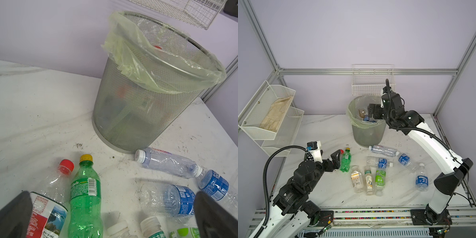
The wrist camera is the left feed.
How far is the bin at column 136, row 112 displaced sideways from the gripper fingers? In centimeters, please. 5.5 centimeters right, more or less.
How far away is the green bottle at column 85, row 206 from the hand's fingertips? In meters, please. Something like 0.236 meters.
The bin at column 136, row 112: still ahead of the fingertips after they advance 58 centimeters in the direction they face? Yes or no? No.
